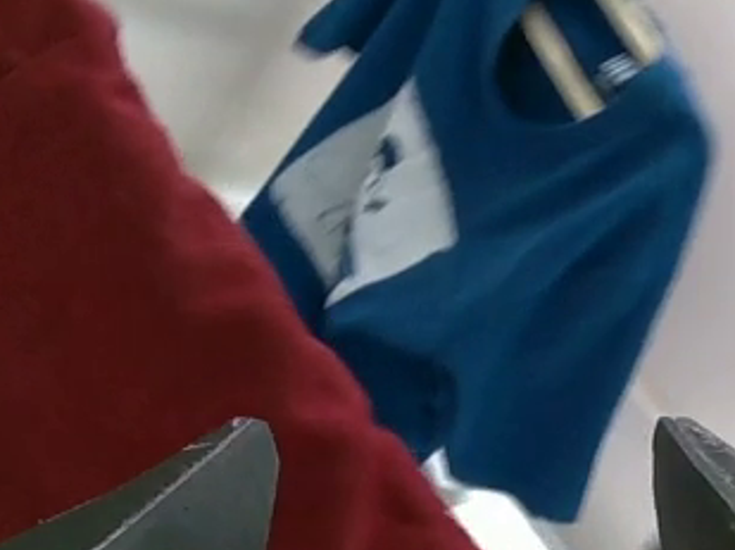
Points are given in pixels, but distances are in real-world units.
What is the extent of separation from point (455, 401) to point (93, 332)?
49.6cm

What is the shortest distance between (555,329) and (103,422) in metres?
0.480

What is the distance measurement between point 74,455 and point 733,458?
136 millimetres

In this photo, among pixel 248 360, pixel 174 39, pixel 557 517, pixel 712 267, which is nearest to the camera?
pixel 248 360

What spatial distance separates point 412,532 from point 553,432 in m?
0.490

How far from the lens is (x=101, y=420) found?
0.197 m

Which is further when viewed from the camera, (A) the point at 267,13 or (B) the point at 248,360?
(A) the point at 267,13

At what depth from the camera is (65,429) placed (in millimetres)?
198

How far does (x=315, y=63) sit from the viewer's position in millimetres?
967

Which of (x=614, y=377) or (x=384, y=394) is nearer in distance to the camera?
(x=614, y=377)

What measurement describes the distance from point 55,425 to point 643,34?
527 millimetres

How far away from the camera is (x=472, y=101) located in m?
0.715

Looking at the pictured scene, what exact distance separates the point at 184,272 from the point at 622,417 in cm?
71.2

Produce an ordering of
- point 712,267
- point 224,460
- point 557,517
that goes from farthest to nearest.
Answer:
point 712,267
point 557,517
point 224,460

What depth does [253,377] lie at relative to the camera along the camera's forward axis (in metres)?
0.190

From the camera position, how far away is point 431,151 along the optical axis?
74.3 cm

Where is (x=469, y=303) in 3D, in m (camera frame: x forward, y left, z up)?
(0.653, -0.073, -0.020)

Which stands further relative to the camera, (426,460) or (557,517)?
(426,460)

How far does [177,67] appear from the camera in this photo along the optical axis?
34.26 inches

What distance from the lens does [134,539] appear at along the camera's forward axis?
97mm

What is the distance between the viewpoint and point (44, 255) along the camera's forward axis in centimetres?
20.0

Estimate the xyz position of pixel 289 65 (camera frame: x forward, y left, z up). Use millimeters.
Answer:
(948, 74, 205)

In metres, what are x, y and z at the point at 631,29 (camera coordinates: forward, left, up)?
(0.626, -0.180, 0.167)
